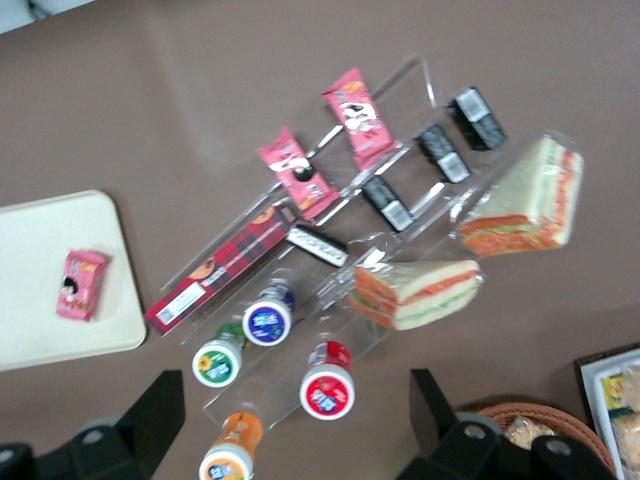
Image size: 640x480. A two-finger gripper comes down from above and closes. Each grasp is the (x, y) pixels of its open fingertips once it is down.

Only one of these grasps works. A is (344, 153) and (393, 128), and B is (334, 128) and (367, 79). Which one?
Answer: B

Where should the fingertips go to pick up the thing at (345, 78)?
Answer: [[337, 133], [381, 109]]

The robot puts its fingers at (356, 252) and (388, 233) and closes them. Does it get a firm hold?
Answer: No

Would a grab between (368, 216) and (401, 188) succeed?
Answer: Yes

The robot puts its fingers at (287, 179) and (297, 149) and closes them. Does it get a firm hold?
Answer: No

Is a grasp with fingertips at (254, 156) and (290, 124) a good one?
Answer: No

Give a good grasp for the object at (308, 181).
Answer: [[280, 189], [318, 159]]

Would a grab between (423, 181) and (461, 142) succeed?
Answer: Yes

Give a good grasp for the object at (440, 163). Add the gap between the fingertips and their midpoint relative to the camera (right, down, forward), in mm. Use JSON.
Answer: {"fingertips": [[420, 168], [456, 143]], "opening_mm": 52, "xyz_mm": [138, -103, 467]}

